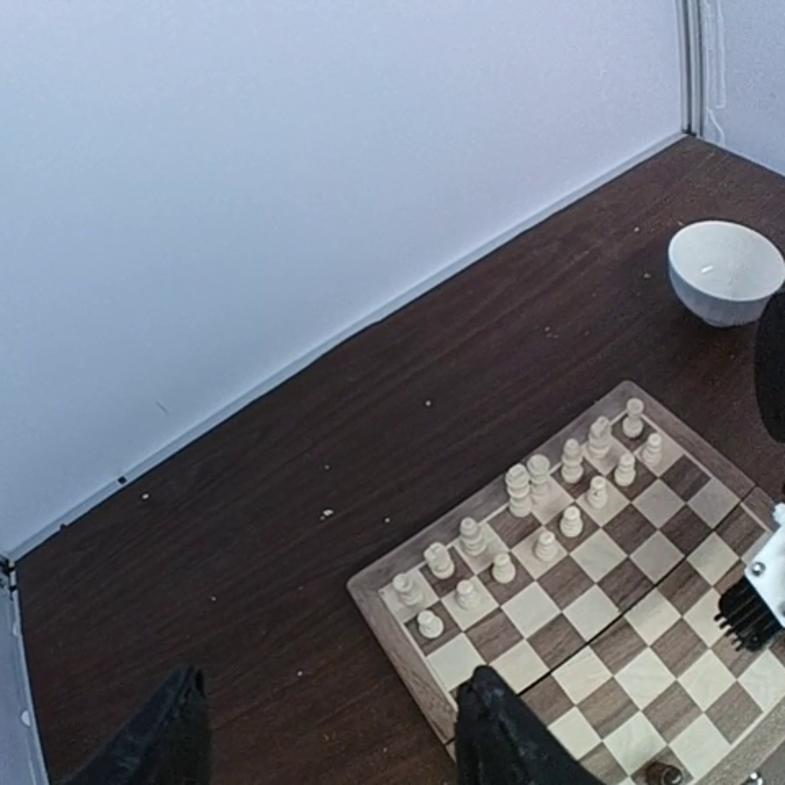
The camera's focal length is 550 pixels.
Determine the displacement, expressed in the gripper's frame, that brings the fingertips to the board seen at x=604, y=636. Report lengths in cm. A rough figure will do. Move 18 cm to the right, 18 cm down and 16 cm forward.
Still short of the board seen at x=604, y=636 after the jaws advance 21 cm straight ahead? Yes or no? no
